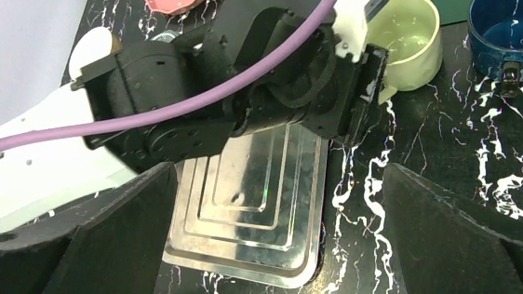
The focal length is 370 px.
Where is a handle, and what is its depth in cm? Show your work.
Location: (512, 69)
Edge pixels: (508, 98), (512, 62)
Size in the image = √((512 - 508)² + (98 - 62)²) = 36 px
Physical size ≈ 3.5 cm
Distance = focal length × physical size / size in the image = 370 × 3.5 / 36 = 36.0 cm
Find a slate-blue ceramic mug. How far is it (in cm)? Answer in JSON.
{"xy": [522, 14], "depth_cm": 39.0}
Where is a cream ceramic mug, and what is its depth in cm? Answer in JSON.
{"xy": [406, 27], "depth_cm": 44.7}
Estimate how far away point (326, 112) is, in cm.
32.8
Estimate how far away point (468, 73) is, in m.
0.427
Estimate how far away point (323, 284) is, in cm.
42.5
